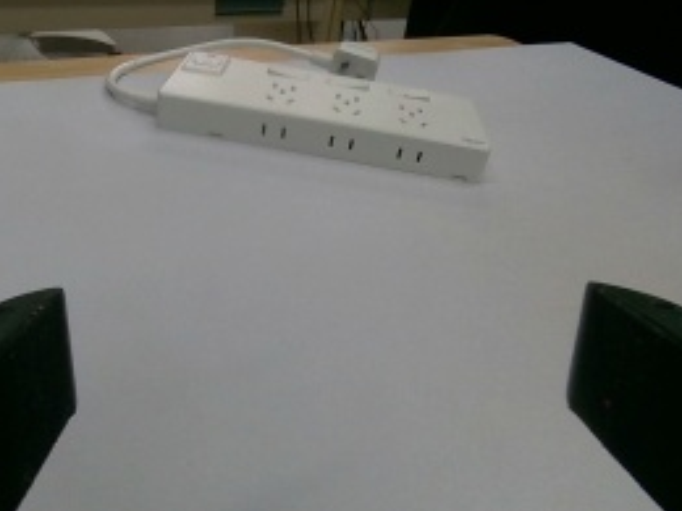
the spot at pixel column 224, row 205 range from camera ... 0.31m.
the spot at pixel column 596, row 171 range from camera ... 0.44m.
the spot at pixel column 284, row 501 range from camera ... 0.18m.
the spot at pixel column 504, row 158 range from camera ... 0.43m.
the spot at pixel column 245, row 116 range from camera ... 0.36m.
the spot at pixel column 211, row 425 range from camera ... 0.20m.
